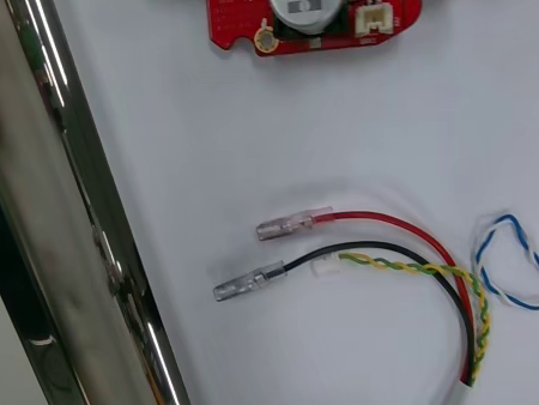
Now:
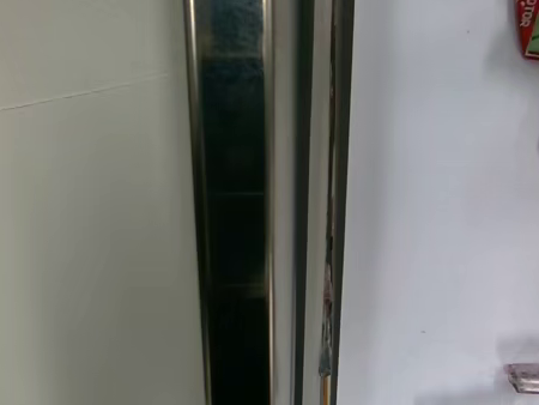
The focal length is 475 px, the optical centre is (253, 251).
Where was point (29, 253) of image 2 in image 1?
out of view
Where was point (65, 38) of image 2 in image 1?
out of view
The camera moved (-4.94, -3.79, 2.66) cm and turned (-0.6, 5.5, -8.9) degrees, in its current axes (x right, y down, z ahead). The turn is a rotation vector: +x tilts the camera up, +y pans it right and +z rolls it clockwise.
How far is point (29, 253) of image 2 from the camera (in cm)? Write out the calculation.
In image 1: out of view, so can't triangulate
Estimated depth ≈ 10.8 cm
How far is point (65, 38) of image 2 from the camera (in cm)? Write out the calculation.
In image 1: out of view, so can't triangulate
Estimated depth ≈ 9.2 cm
